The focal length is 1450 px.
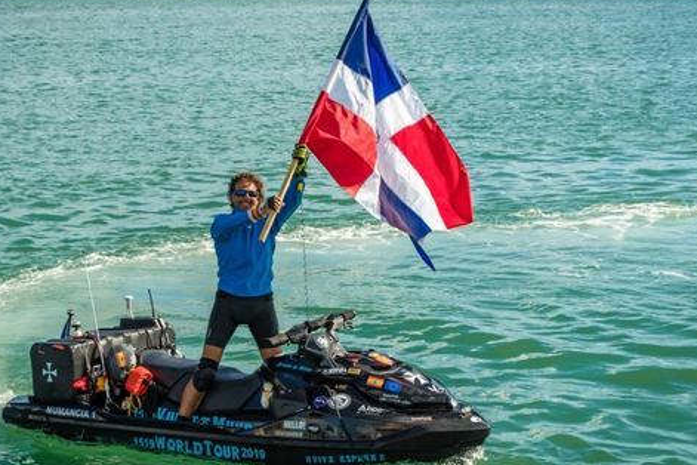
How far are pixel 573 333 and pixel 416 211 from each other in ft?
14.1

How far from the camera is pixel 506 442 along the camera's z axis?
39.8 feet

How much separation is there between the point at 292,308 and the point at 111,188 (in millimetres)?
9239

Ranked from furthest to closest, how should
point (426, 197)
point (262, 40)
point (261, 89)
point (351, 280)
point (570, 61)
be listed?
point (262, 40), point (570, 61), point (261, 89), point (351, 280), point (426, 197)

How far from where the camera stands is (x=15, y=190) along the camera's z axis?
24552 mm

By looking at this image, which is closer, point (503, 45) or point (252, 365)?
point (252, 365)

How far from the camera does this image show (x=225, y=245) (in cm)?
1095

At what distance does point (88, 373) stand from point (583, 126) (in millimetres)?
22142

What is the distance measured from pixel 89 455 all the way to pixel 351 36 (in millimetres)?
3980

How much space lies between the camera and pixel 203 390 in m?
11.2

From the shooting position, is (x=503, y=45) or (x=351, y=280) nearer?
(x=351, y=280)

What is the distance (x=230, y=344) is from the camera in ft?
49.5

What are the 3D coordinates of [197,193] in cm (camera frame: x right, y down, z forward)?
(-251, -65, 2410)

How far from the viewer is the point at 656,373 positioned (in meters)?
14.0

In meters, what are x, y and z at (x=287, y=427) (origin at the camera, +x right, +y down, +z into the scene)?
(-0.46, 1.46, 10.93)

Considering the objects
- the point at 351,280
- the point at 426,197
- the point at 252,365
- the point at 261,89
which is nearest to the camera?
the point at 426,197

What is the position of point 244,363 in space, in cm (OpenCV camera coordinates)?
(-102, 129, 1433)

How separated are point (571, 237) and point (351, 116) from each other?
8.96 meters

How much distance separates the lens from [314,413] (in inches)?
428

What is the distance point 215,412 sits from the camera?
443 inches

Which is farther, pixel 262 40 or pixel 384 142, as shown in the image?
pixel 262 40

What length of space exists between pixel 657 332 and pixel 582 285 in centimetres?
203

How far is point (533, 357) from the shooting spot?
1453 centimetres
